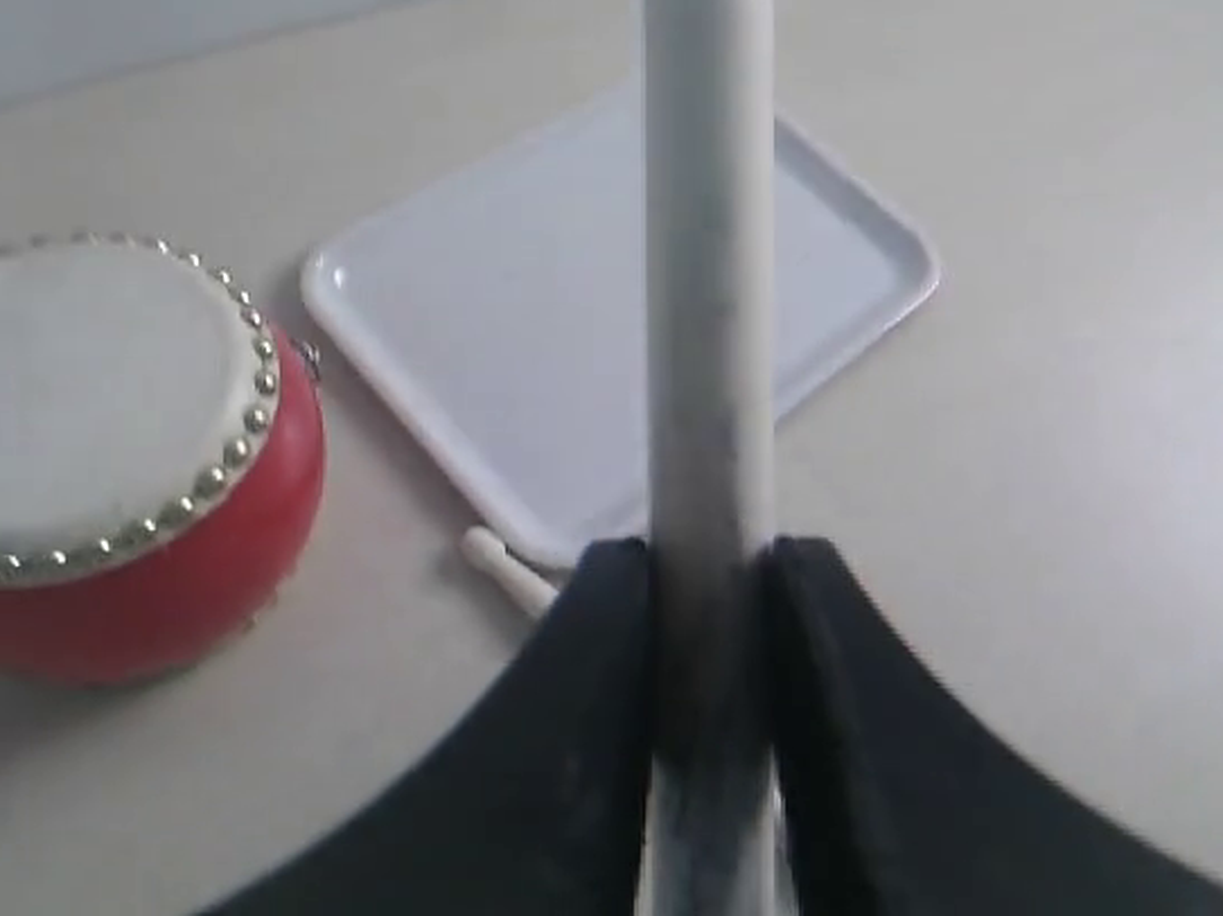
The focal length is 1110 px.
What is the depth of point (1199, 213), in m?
0.612
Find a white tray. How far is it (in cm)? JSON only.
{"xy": [484, 301], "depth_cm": 50.7}
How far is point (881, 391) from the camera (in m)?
0.513
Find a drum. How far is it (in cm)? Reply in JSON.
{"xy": [152, 443], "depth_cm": 33.4}
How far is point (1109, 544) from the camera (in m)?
0.485
